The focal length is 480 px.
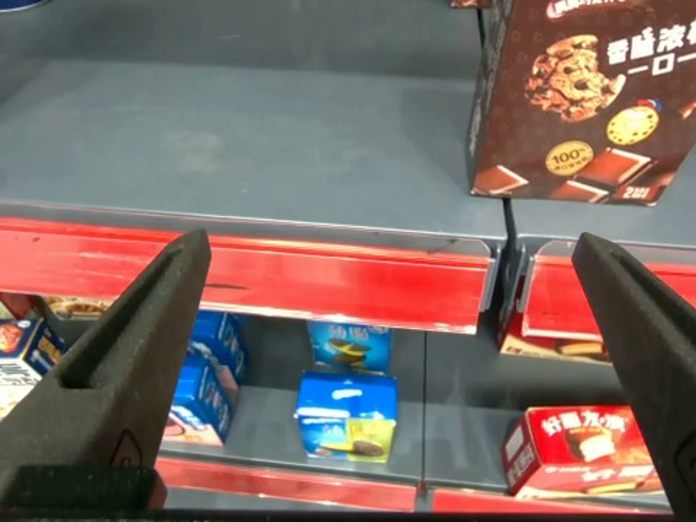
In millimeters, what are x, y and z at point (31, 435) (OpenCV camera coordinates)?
(-44, 24, 67)

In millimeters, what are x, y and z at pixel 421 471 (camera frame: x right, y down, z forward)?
(85, 243, 542)

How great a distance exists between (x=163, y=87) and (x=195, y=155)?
0.258 ft

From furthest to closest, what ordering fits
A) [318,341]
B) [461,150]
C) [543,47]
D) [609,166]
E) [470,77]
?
[318,341], [470,77], [461,150], [609,166], [543,47]

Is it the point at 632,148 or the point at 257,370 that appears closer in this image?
the point at 632,148

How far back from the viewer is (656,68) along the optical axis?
176 mm

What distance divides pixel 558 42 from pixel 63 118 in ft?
0.913

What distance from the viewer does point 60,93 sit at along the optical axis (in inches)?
12.17

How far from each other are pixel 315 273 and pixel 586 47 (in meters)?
0.146

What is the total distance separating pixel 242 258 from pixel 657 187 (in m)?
0.200

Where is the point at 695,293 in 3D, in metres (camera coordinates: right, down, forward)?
(0.160, 0.015, 0.212)

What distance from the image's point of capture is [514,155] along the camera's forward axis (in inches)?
8.41

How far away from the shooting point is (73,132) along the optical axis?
282 millimetres

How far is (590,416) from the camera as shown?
1.539 ft

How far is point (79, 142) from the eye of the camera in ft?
0.904

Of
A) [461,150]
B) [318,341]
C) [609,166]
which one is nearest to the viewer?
[609,166]

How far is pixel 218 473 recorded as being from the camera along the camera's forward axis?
1.797 ft

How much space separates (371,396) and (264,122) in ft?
0.968

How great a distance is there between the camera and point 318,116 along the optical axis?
0.932ft

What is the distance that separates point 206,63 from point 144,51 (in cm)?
5.1

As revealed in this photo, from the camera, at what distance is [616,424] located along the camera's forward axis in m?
0.464

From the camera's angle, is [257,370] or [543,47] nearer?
[543,47]

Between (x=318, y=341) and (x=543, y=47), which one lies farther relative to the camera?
(x=318, y=341)
